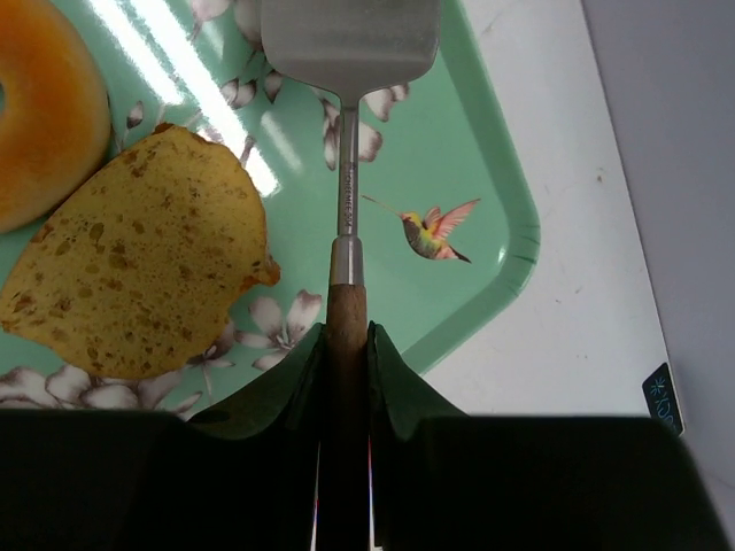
> Let me know the depth of the spot at pixel (x=423, y=123). Use a full sentence.
From the lens, the spot at pixel (x=423, y=123) is about 0.242 m away.
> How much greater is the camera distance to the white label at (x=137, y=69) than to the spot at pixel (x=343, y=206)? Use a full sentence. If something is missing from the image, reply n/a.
n/a
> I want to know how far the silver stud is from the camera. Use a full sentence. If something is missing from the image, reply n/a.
n/a
